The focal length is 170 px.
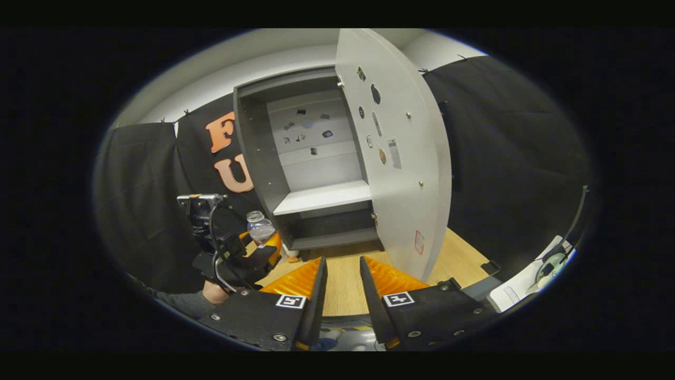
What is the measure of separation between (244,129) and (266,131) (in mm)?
193

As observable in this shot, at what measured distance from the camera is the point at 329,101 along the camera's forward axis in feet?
2.240

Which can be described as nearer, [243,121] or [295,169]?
[243,121]

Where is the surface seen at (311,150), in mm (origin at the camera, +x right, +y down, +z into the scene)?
(-129, -236, 771)

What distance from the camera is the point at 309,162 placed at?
79.6cm

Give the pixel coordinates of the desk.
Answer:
(342, 285)

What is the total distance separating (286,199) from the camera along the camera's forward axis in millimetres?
757

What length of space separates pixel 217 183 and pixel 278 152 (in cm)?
45.6

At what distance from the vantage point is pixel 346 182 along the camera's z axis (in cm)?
86.7

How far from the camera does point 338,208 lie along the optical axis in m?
0.997

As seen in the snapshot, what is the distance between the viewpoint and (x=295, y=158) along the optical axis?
30.40 inches

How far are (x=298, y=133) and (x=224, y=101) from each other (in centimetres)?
54.7

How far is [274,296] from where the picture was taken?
73 millimetres

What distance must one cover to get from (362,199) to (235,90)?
63.8cm

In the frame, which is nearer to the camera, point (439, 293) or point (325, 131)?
point (439, 293)

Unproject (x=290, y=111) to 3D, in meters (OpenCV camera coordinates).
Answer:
(-0.221, -0.439, 0.673)

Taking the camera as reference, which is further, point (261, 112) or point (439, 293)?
point (261, 112)

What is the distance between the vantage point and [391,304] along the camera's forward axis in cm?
6.6
